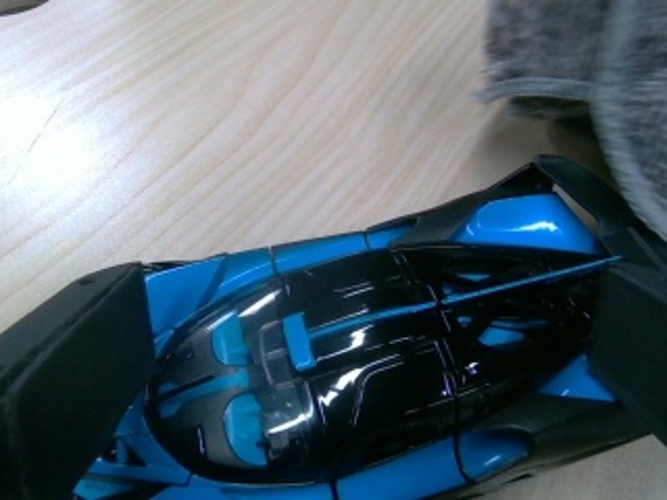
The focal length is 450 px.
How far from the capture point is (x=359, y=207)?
0.499 feet

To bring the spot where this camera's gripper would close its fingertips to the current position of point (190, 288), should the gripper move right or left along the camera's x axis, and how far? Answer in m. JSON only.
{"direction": "left", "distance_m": 0.040}

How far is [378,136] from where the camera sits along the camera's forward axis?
0.173 meters

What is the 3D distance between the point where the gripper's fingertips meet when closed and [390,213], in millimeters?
44

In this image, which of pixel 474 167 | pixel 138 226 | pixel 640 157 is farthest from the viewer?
pixel 474 167

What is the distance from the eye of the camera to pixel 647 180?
0.362 feet

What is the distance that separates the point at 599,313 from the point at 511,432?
0.028 meters

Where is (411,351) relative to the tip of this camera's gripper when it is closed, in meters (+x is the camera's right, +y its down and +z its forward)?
(0.007, 0.012, -0.026)

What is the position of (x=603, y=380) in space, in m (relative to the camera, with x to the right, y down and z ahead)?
(0.049, 0.024, 0.082)

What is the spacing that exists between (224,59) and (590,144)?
156 millimetres

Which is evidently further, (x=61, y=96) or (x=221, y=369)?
(x=61, y=96)

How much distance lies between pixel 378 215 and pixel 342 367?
74mm

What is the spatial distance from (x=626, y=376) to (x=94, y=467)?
0.302 ft

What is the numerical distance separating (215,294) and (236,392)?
0.024 metres

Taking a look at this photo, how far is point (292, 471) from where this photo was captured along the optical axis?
83 millimetres

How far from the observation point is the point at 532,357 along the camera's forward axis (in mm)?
92

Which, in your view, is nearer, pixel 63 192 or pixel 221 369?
pixel 221 369

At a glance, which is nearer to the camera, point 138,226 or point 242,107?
point 138,226

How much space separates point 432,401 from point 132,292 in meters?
0.058

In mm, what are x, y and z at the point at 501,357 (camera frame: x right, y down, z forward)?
(33, 21, 90)

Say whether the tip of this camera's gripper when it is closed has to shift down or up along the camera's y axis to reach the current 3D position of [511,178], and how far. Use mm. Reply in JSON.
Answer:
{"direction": "up", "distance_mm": 27}

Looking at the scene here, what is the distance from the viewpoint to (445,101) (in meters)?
0.188

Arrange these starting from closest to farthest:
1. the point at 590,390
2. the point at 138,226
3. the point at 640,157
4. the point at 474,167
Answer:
1. the point at 590,390
2. the point at 640,157
3. the point at 138,226
4. the point at 474,167

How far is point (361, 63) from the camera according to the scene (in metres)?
0.201

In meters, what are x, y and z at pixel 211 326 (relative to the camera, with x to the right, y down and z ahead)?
(-0.027, 0.017, 0.098)

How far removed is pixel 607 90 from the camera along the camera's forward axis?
0.109m

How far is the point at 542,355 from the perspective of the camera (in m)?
0.092
